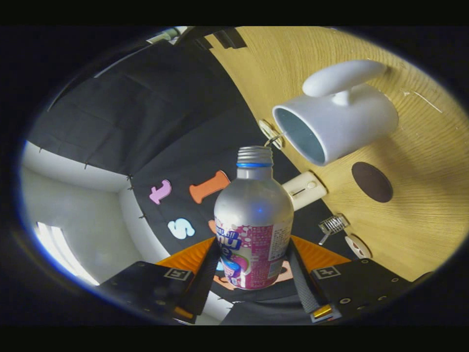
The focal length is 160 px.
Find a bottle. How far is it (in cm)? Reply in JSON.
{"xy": [253, 210], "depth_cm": 10.0}
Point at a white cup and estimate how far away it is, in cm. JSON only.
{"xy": [342, 115], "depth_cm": 8.3}
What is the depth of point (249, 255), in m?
0.106
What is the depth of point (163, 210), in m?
0.869
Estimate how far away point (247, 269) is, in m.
0.109
